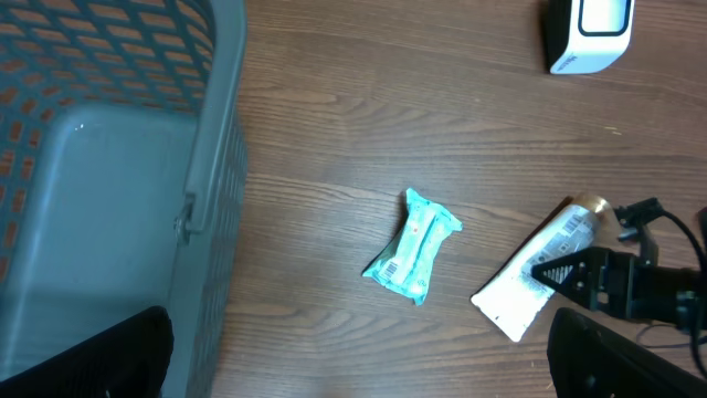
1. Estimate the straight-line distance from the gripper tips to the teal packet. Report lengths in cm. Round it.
36 centimetres.
